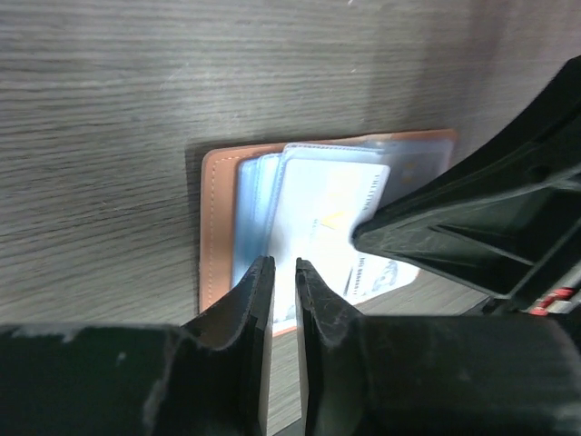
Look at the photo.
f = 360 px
Looking at pixel (498, 239) and pixel (137, 306), the one further back is pixel (498, 239).
Looking at pixel (516, 54) and pixel (90, 64), the one further back is pixel (516, 54).
From the lens, pixel (9, 176) is about 4 inches away.
